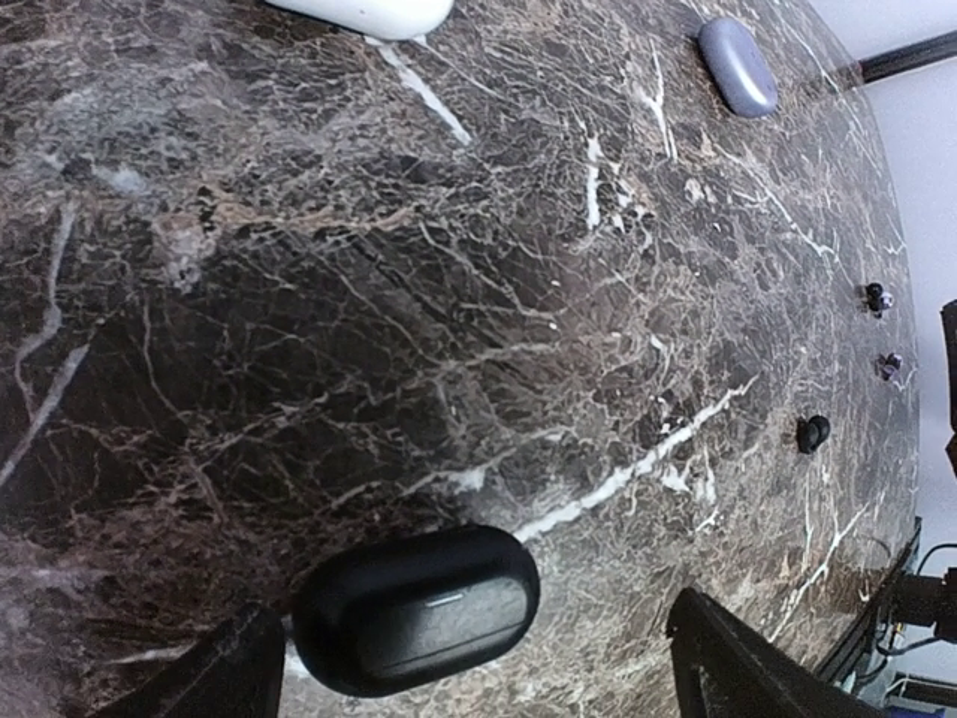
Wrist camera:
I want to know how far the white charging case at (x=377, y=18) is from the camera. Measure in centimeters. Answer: The camera is 12.2 cm from the white charging case.
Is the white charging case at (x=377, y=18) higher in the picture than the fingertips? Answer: Yes.
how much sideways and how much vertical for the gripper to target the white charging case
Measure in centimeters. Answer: The offset is 2.8 cm left and 12.6 cm up.
